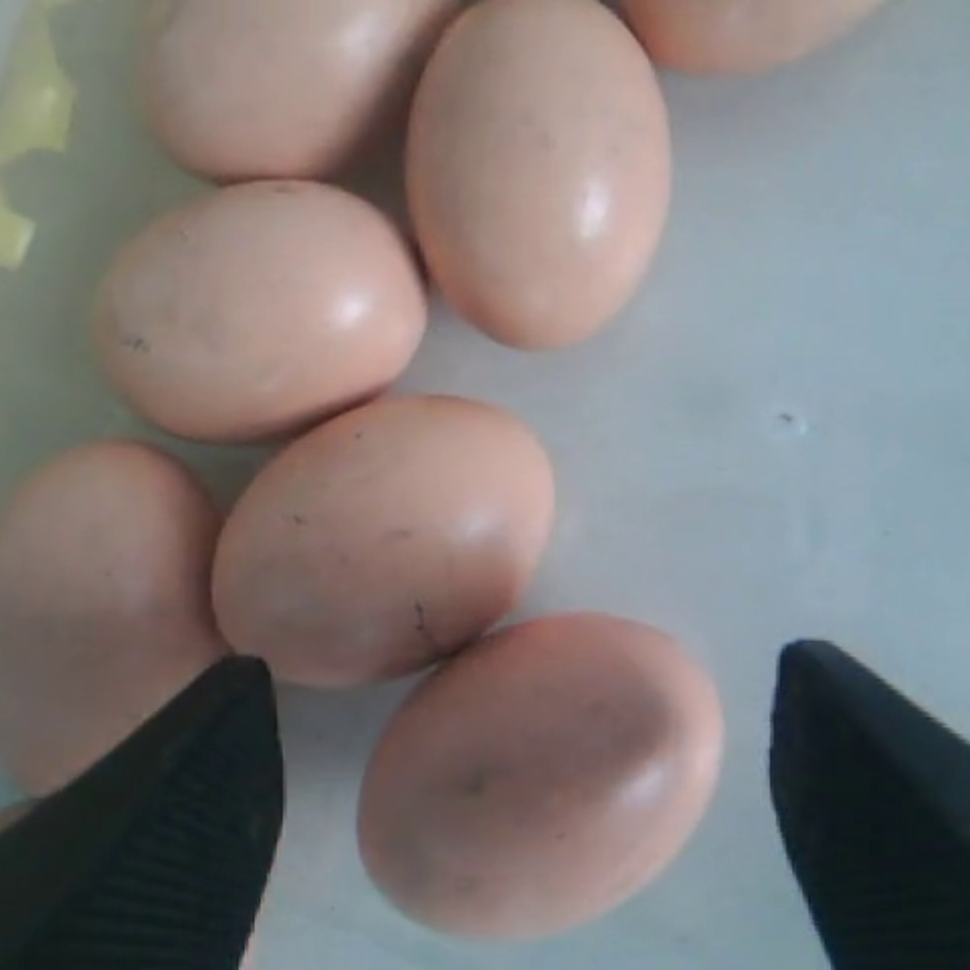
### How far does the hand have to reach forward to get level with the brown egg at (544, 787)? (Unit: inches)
0.5 in

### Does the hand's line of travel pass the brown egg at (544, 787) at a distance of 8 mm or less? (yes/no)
no

